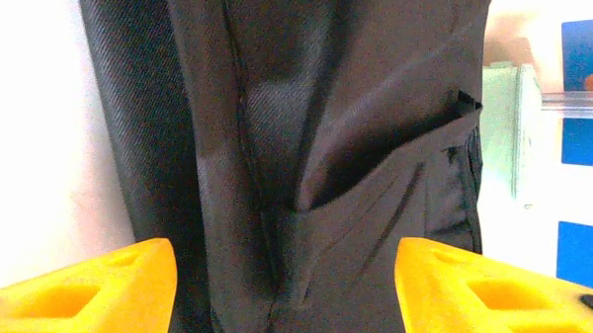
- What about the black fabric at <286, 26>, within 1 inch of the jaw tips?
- no
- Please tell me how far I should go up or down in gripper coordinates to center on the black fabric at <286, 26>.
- up: 4.0 cm
